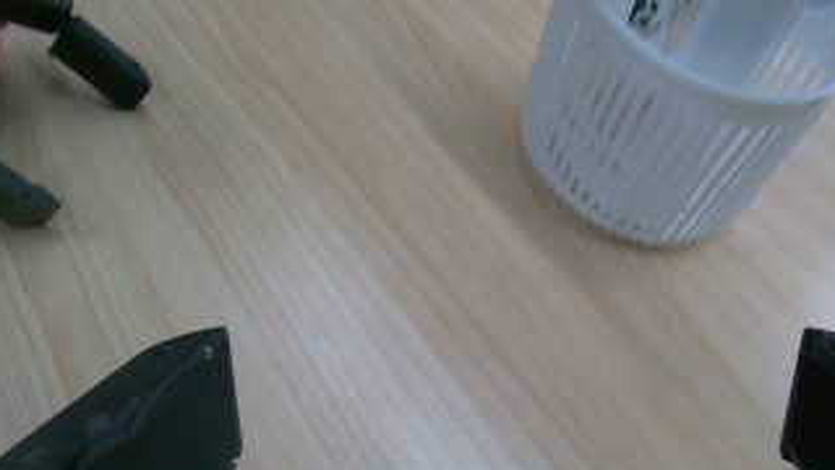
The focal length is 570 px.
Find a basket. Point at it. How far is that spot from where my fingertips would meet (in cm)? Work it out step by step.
Where the fingertips would meet: at (503, 345), depth ≈ 11.2 cm
Basket: at (674, 134), depth ≈ 21.4 cm
Ahead = object depth − fingertip depth = 21.4 − 11.2 = 10.2 cm
Right of the fingertips ≈ 7.3 cm
Down from the fingertips ≈ -7.4 cm
Distance = √(ahead² + right² + down²) = √(10.2² + 7.3² + (-7.4)²) = 14.6 cm
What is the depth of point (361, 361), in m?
0.220
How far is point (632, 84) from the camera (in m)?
0.209
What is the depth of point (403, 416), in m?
0.210
